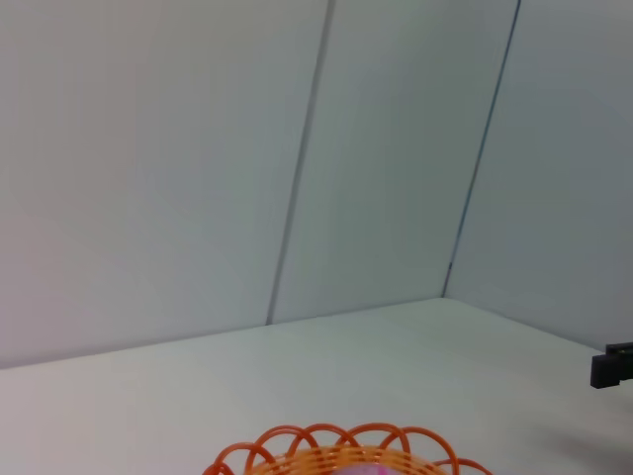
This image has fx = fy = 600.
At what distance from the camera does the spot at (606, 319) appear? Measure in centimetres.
82.0cm
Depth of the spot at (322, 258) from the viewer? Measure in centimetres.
67.1cm
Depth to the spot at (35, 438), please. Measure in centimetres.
35.3cm
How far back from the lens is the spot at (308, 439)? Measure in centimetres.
30.5cm
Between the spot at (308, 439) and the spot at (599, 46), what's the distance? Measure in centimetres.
73.2cm
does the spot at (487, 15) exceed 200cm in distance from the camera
no
